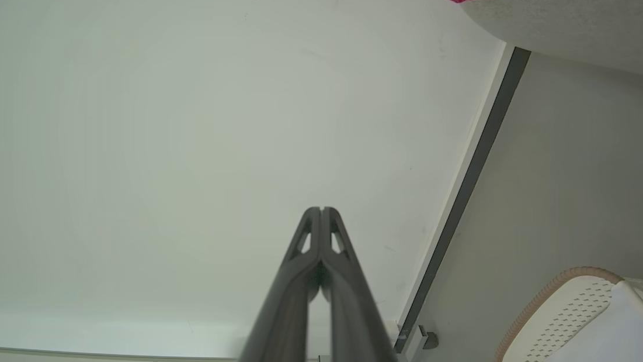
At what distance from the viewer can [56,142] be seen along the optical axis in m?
0.66

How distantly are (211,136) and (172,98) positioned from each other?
11.1 centimetres

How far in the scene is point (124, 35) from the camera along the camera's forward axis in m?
0.57

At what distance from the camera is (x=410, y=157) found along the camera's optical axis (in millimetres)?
733

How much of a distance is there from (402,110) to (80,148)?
0.76 metres

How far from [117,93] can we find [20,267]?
2.290 feet

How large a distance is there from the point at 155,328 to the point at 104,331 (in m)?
0.18

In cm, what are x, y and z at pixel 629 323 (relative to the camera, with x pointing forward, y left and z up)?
(33.9, -40.8, -18.8)

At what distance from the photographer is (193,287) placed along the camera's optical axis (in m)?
0.92

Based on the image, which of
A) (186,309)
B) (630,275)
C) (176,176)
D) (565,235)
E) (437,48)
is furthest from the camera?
(186,309)

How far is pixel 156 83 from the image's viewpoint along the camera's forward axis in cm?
61.4

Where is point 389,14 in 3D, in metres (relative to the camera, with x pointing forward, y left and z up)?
(0.576, -0.134, 0.330)

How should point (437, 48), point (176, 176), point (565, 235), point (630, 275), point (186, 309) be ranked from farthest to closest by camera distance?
point (186, 309) > point (176, 176) > point (437, 48) > point (565, 235) > point (630, 275)

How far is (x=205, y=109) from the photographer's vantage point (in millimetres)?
647

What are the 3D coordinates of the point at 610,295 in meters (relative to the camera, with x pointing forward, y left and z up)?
(0.368, -0.406, -0.160)

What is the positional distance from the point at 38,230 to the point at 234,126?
654 mm

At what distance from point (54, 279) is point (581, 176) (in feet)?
4.58

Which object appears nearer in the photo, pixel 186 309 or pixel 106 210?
pixel 106 210

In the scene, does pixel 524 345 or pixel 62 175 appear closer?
pixel 524 345

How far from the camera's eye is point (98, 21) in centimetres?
55.1

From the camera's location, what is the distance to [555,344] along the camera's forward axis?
1.423ft

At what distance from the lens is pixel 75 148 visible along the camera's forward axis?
66.7 cm

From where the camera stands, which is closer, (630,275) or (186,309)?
(630,275)
